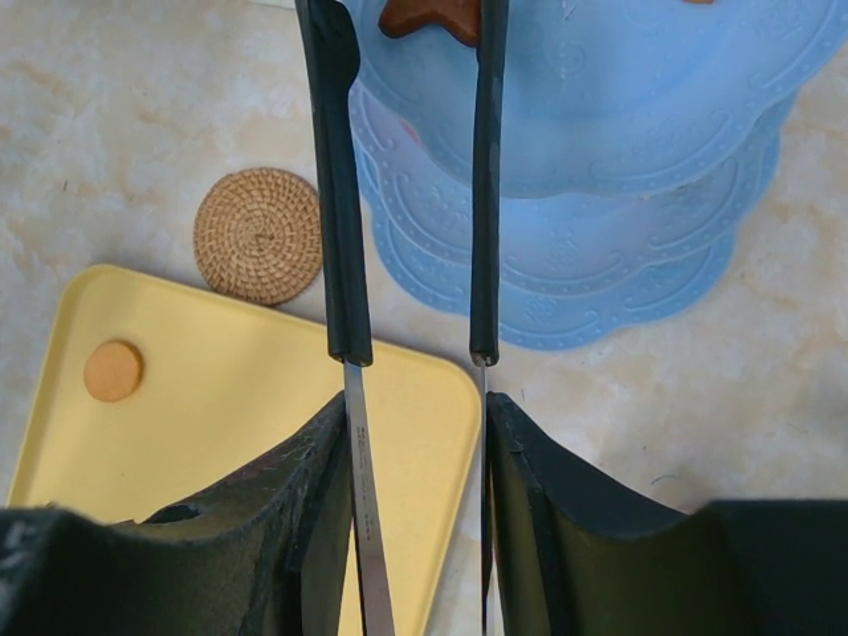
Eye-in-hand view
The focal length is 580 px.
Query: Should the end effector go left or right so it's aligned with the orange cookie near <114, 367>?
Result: left
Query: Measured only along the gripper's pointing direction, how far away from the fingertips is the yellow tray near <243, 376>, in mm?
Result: 144mm
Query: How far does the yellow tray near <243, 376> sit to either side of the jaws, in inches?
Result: 5.2in left
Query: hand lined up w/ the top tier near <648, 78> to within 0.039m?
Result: no
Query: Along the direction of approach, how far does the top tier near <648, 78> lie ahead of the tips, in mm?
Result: 85mm
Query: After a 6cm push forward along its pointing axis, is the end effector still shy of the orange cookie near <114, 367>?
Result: yes
